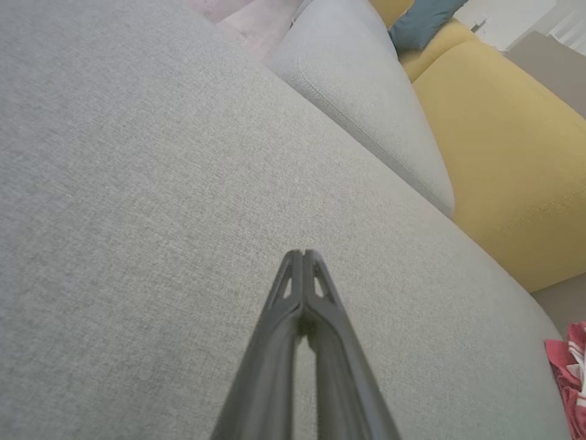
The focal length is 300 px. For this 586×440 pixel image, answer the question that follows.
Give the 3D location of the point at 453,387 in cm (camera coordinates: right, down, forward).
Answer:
(14.3, 14.8, 25.0)

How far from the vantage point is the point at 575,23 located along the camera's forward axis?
1.39 m

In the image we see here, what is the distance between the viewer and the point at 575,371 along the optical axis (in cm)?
39.6

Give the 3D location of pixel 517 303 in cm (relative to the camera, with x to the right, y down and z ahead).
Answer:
(37.4, 13.9, 47.1)

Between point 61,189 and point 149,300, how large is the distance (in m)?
0.07

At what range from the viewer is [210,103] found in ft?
0.86

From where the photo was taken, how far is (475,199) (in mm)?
771

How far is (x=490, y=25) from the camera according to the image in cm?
180.7

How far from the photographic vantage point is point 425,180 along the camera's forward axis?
68.8 cm

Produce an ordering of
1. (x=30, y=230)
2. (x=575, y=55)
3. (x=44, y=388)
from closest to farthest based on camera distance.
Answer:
(x=44, y=388) < (x=30, y=230) < (x=575, y=55)

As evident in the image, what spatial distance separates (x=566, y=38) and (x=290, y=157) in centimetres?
197.9

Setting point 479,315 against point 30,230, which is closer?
point 30,230

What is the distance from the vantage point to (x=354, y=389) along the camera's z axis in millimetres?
55

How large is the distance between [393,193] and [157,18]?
0.33m

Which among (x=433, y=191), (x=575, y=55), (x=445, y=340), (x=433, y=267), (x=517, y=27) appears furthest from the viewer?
(x=517, y=27)

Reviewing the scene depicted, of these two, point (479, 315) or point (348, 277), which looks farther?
point (479, 315)

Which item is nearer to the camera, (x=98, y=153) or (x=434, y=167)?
(x=98, y=153)

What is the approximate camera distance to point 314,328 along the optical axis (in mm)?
75

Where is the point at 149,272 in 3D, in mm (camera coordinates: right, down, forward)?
(-75, 27, 156)

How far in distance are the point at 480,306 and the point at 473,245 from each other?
0.18 m

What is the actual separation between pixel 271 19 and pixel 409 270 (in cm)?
192.4

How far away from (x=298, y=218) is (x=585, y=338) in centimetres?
50.6

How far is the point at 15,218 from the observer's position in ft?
0.44
